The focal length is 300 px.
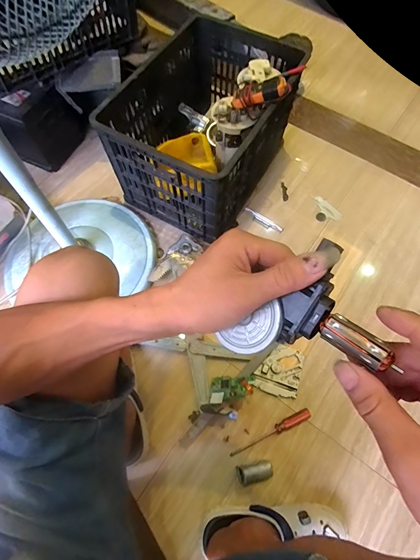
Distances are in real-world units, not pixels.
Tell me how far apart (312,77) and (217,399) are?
1127 millimetres

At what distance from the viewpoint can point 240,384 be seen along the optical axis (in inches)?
25.56

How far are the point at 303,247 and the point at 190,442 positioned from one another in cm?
56.6

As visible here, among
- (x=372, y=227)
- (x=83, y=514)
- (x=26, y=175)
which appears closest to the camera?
(x=83, y=514)

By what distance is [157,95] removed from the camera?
794 mm

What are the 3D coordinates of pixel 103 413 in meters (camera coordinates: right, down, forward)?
(-0.123, 0.154, 0.345)

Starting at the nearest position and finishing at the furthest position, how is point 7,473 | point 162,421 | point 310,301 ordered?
point 310,301 → point 7,473 → point 162,421

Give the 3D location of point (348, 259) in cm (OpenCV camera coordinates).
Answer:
(37.7, -5.5, 81.3)

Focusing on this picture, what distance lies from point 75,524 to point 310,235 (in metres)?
0.780

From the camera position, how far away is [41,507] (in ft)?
1.009

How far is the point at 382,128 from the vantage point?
1009 mm

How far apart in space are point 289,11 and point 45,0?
1.283m

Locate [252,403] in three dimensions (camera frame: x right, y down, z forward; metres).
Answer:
(0.096, 0.277, 0.670)

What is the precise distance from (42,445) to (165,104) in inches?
33.50

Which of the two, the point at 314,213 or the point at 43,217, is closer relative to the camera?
the point at 43,217

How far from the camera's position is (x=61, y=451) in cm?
31.1

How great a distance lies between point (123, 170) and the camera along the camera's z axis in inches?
28.96

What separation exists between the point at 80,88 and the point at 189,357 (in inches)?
29.11

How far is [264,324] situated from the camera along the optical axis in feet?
0.765

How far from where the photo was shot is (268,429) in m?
0.653

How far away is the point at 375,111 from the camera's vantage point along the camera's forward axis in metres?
1.032

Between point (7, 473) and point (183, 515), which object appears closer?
point (7, 473)

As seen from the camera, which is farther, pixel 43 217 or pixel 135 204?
pixel 135 204
